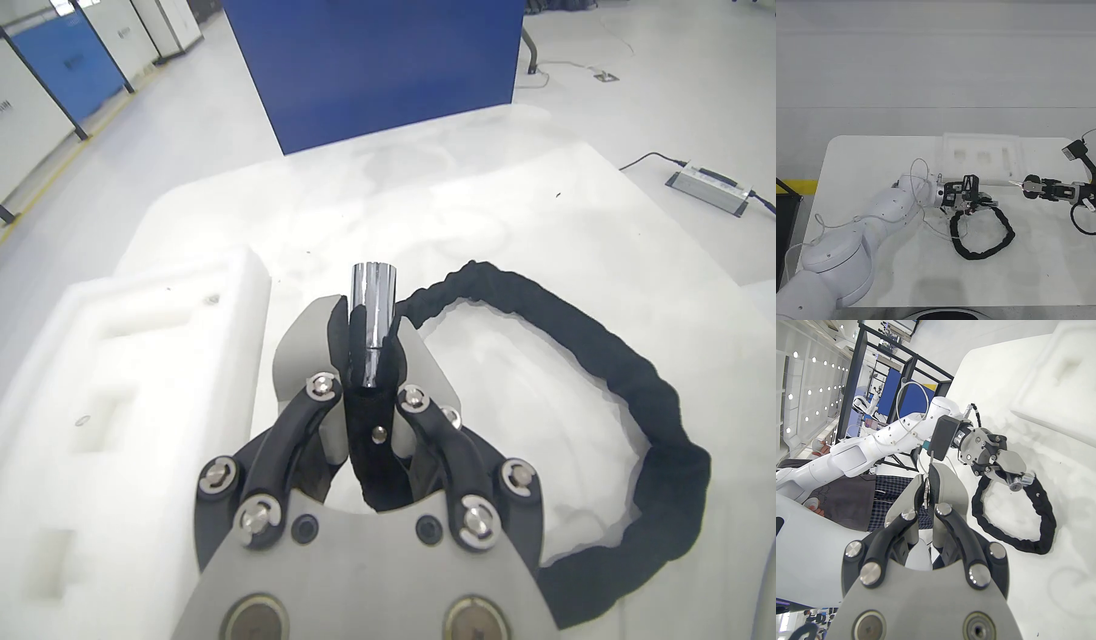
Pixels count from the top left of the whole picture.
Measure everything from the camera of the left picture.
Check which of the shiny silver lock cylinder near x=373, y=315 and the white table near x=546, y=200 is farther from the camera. the white table
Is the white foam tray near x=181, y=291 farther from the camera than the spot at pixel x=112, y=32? no
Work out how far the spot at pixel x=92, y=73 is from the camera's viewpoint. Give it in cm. 302.7 centimeters
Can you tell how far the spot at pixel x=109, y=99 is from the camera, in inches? 132.1 inches
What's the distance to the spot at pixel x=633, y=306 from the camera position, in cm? 20.7 centimeters
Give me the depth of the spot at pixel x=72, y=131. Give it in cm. 279.5 centimeters
